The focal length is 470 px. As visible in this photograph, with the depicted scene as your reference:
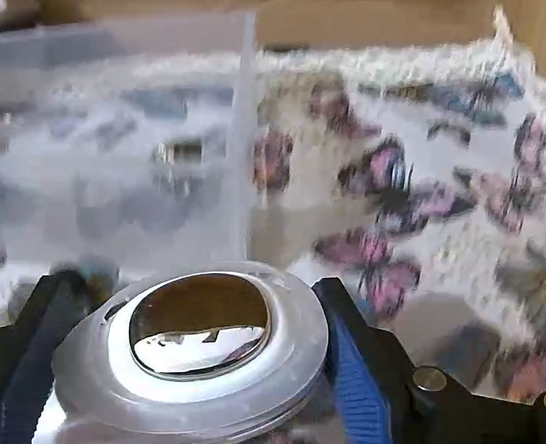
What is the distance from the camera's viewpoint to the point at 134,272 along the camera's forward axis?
0.733ft

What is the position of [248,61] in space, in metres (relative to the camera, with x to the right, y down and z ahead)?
(-0.011, -0.083, 0.233)

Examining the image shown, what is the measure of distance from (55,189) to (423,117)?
0.819ft

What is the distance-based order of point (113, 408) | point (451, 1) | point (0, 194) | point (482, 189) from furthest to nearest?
point (451, 1)
point (482, 189)
point (0, 194)
point (113, 408)

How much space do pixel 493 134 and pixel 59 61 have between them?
1.087 feet

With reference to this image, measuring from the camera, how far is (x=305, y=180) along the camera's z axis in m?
0.274

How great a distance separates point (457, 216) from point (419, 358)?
0.314ft

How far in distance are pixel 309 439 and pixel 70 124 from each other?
0.276 m

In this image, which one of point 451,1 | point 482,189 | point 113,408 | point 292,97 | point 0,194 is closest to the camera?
point 113,408

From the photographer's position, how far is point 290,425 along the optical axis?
0.564 feet

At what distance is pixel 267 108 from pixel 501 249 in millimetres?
189

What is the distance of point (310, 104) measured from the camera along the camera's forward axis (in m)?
0.330

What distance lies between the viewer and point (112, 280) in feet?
0.717

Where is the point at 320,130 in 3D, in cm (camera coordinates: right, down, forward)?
(3.2, -6.0, 30.9)

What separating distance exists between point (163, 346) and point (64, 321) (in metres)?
0.026

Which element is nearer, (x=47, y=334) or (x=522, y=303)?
(x=47, y=334)

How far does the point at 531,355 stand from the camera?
17.5 centimetres

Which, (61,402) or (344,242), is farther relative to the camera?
(344,242)

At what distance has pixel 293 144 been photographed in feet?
0.982

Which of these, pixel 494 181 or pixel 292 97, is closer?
pixel 494 181

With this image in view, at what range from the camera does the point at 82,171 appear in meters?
0.174

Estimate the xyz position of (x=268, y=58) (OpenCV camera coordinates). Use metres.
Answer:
(-0.002, -0.133, 0.367)

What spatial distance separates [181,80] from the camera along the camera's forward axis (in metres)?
0.356
